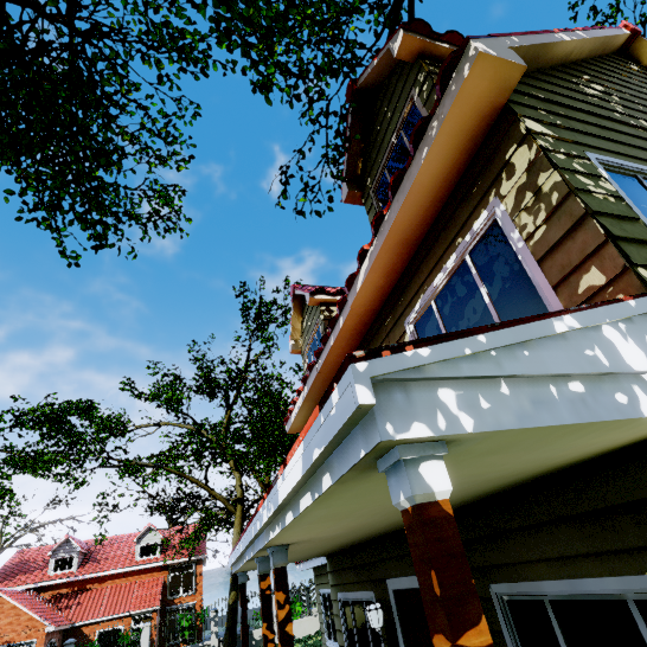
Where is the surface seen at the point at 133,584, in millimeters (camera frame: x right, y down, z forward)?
(-15128, 20928, 29779)

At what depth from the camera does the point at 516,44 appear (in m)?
3.51

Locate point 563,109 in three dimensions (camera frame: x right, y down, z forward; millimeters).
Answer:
(2372, -2095, 3763)

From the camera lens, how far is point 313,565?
33.9ft

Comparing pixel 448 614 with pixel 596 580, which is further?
pixel 596 580

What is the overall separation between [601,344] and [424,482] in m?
1.23

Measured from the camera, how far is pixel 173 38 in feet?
28.4

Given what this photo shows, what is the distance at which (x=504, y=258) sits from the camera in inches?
135

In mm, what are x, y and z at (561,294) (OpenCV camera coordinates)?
(1786, -210, 2783)

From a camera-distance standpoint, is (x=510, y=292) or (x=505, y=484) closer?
(x=505, y=484)

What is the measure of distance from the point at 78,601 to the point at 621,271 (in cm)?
3906

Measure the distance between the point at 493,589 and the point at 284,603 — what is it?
6.48ft

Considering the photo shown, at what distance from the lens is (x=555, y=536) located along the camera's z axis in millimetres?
2712

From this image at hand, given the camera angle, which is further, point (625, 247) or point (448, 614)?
point (625, 247)

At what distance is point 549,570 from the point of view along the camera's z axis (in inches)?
108

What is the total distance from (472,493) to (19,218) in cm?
660

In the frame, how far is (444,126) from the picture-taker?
352 centimetres

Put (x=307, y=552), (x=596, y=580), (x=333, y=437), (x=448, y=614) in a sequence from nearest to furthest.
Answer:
(x=448, y=614) < (x=333, y=437) < (x=596, y=580) < (x=307, y=552)

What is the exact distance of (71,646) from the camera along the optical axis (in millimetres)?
17741

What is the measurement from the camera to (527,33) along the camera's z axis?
387 centimetres

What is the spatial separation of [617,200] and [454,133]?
4.96 ft

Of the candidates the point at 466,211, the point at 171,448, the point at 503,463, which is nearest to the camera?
the point at 503,463

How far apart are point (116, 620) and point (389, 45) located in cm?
3698
